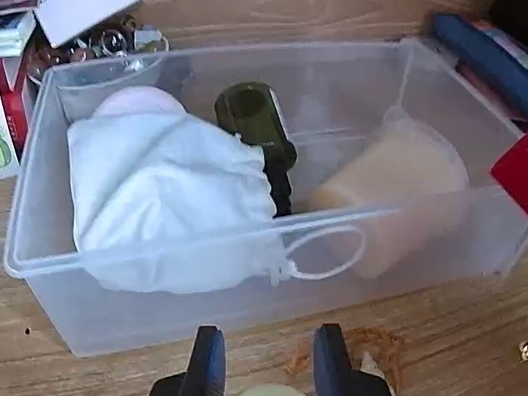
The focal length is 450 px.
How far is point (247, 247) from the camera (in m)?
0.163
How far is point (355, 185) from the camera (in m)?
0.209
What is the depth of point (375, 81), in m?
0.312
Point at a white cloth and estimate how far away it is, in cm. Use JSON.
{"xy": [151, 179], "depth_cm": 18.7}
